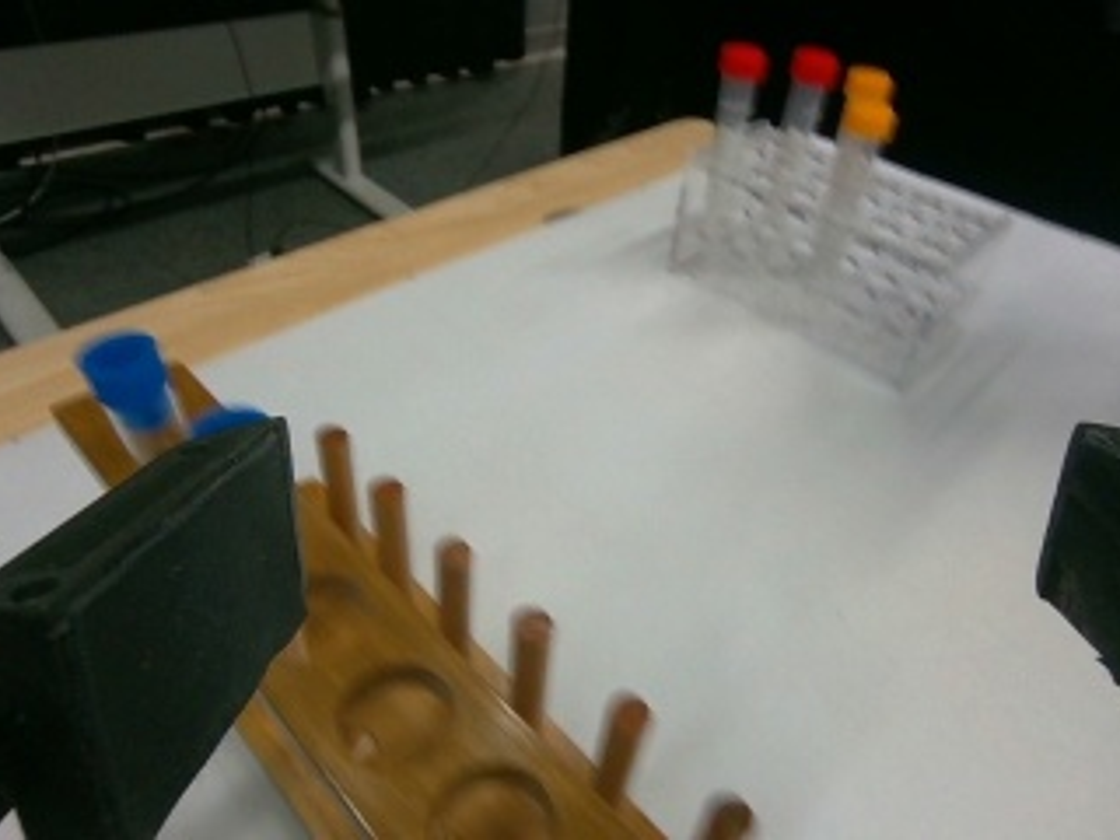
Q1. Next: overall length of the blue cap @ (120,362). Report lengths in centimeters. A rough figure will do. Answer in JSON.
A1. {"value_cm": 2}

